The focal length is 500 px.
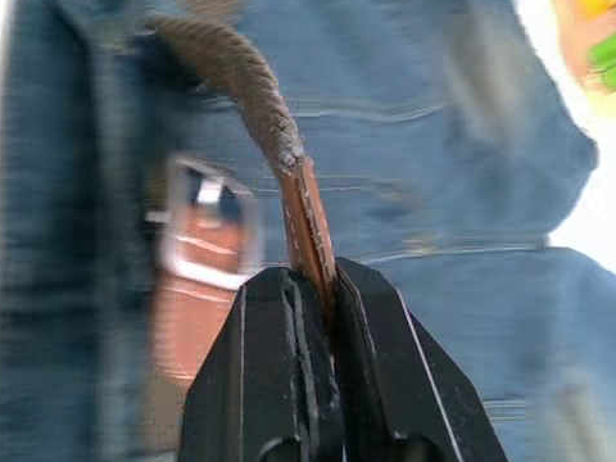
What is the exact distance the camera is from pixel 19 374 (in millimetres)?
138

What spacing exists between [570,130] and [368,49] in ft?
0.697

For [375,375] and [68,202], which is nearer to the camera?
[375,375]

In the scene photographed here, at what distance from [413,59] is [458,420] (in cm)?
27.8

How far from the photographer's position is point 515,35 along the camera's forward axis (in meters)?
0.401

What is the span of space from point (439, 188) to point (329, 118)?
0.074m

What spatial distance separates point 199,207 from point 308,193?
80 mm

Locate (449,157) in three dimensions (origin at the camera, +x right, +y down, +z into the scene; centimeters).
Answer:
(8.0, -4.2, 29.1)

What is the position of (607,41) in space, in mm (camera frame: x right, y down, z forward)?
(278, -176, 480)

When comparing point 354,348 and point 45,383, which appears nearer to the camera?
point 354,348

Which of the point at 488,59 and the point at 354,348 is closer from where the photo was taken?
the point at 354,348

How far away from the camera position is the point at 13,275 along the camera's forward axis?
144mm

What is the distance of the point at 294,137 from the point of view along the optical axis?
0.310ft

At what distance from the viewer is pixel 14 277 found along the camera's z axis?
0.145 metres

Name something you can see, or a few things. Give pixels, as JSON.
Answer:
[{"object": "belt", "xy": [239, 78]}]

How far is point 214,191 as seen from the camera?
6.59 inches

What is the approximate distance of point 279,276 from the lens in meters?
0.080

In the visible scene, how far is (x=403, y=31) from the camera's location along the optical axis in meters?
0.308
